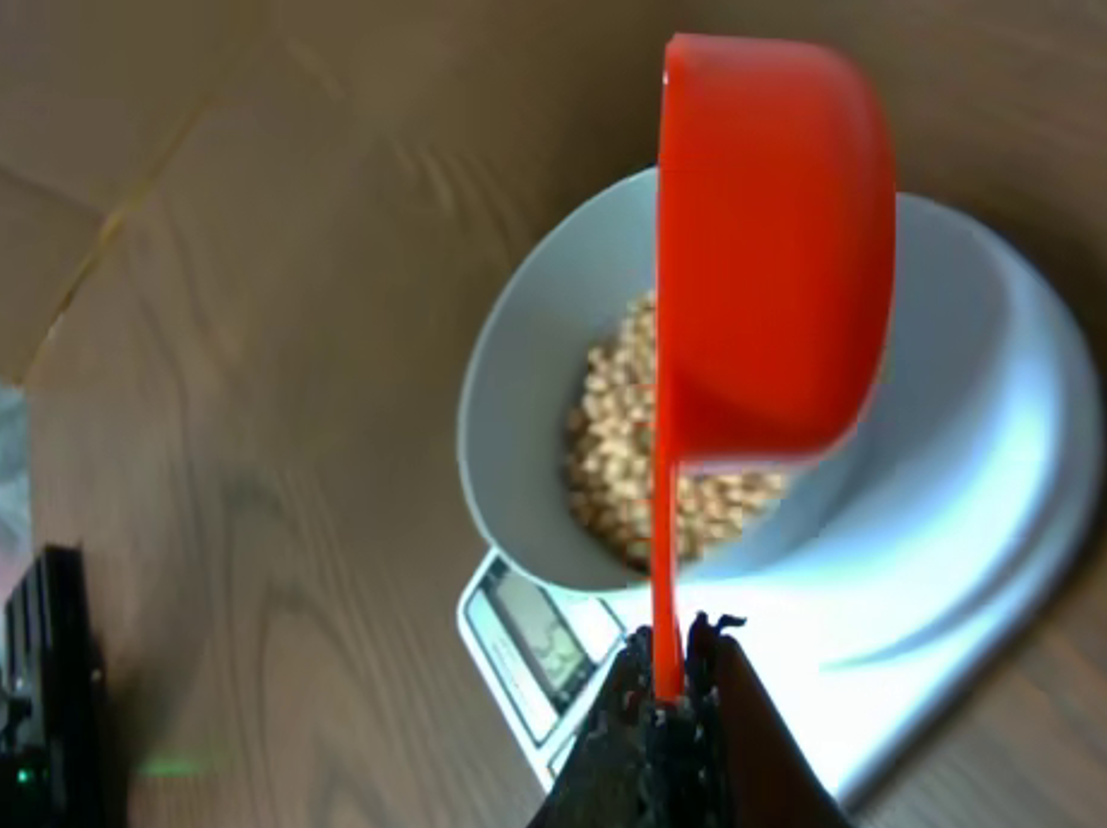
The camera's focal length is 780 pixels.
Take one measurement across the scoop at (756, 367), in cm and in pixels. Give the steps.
True span ≈ 2.8 cm
Edge pixels: (656, 366), (875, 370)
Span in the image = √((875 − 656)² + (370 − 366)²) = 219 px
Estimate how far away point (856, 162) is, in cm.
9.1
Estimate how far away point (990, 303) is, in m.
0.20
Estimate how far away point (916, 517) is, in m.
0.19
